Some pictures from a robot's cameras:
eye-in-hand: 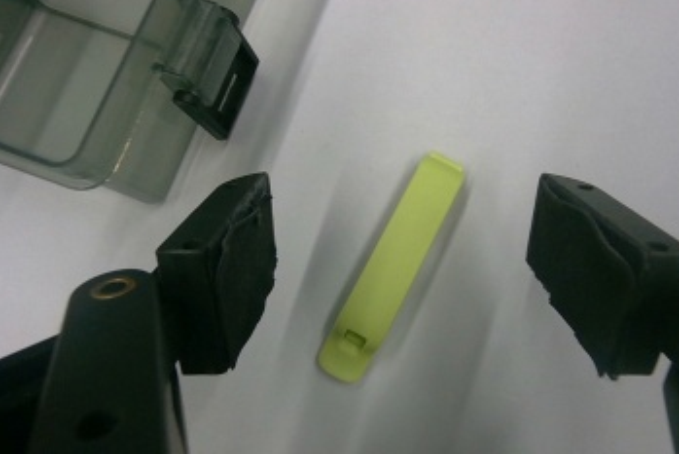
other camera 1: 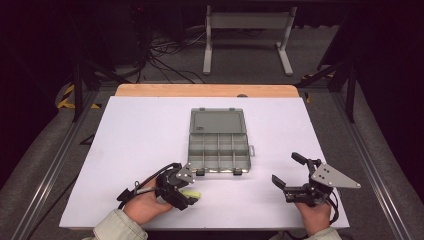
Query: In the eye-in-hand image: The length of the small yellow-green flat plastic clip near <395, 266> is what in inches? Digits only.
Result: 2.6
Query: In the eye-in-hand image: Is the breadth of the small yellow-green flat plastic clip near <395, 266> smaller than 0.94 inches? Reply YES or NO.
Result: YES
